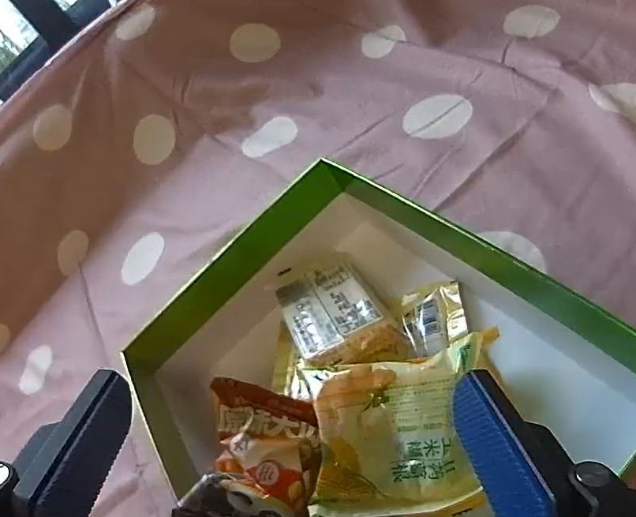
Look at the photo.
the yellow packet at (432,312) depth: 0.289 m
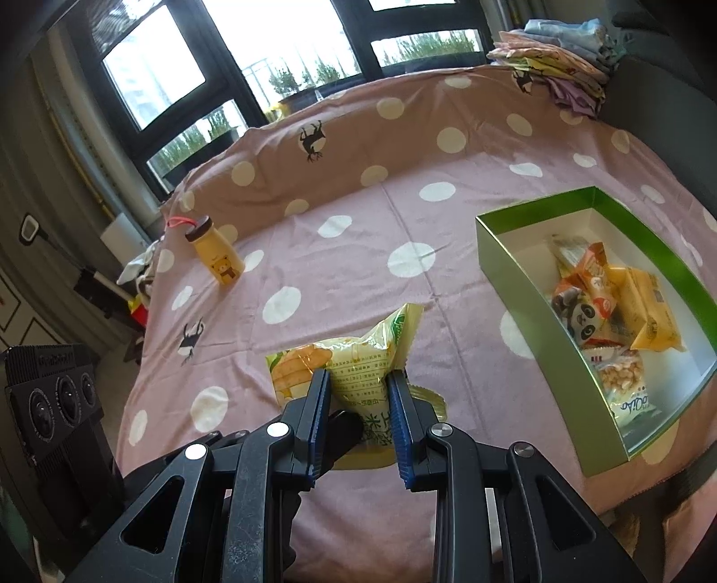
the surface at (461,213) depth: 0.392 m
